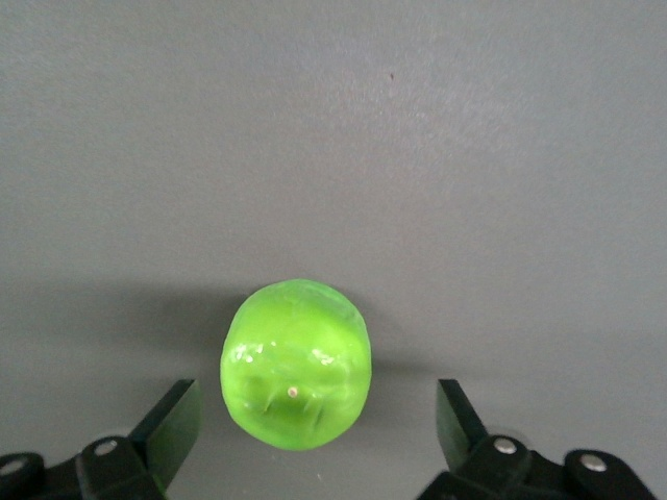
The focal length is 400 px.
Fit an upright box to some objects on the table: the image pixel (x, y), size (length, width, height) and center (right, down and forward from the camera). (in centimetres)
green plastic apple: [296, 355]; [6.2, 6.1, 7.8]; [-1.7, 4.7, 19.6] cm

